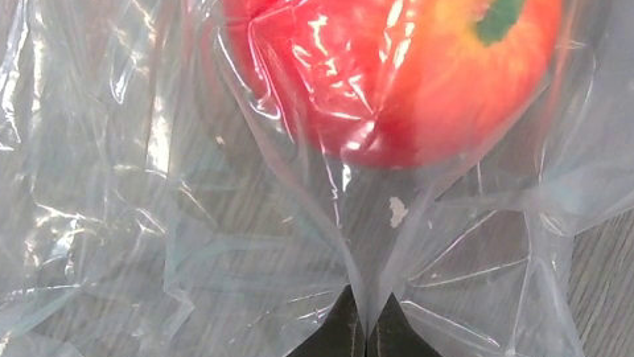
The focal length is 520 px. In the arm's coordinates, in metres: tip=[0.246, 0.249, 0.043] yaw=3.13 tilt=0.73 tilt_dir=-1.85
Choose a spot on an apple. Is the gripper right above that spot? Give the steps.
Apple: pixel (395, 33)
Where the gripper would land: (348, 272)
Error right in the picture ≈ 0.012 m
Error up in the picture ≈ 0.075 m
Picture right, in the arm's axes = (cos(yaw), sin(yaw)) = (cos(3.13), sin(3.13)) = (-1.000, 0.012)
Picture up, in the arm's axes = (-sin(yaw), cos(yaw)) = (-0.012, -1.000)
Move = error right × picture right + error up × picture up = 0.012 × (-1.000, 0.012) + 0.075 × (-0.012, -1.000) = (-0.013, -0.075) m
Target = tip + move = (0.246, 0.249) + (-0.013, -0.075) = (0.233, 0.174) m
Distance to move = √((-0.013)² + (-0.075)²) = 0.076 m
Lined up (within 0.02 m)? 0.076 ≥ 0.02, so no
